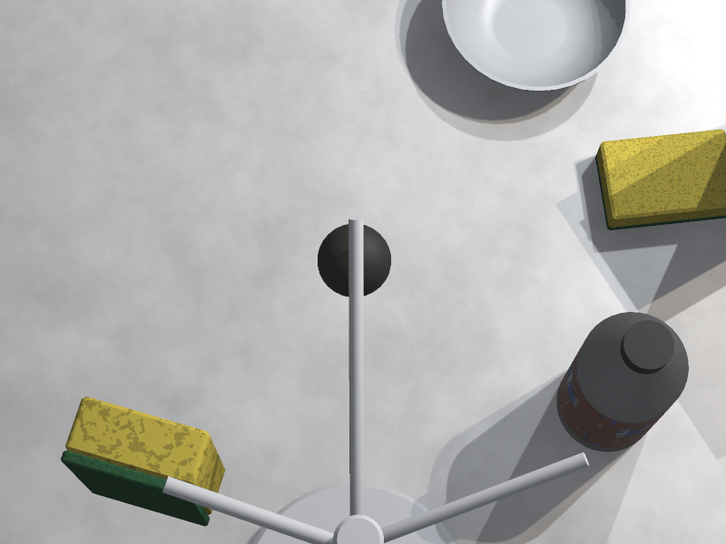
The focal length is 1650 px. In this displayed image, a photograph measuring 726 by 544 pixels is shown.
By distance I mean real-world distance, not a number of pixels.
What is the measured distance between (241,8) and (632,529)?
468 mm

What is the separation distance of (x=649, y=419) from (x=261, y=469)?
0.267 m

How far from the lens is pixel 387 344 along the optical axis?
3.754 feet

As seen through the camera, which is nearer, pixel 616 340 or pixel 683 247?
pixel 616 340

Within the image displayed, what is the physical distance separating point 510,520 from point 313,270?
0.724 feet

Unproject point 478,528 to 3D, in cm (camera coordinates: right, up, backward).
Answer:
(7.8, -17.2, -110.9)

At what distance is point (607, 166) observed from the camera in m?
1.154

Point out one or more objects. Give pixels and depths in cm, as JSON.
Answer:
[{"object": "ball", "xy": [338, 260], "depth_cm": 86.8}]

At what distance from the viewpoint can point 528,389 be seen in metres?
1.136

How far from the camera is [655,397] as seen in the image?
100.3 cm

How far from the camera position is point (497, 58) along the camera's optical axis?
1.201 meters

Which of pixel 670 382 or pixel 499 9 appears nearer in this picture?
pixel 670 382

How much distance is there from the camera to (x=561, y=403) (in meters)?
1.112

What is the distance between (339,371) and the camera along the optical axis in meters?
1.139

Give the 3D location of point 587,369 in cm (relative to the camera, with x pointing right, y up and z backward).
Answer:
(13.8, -6.0, -101.5)

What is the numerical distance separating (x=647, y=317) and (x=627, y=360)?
0.057m

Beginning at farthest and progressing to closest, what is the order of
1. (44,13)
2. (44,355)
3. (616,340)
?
(44,13), (44,355), (616,340)

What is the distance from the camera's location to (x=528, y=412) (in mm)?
1132
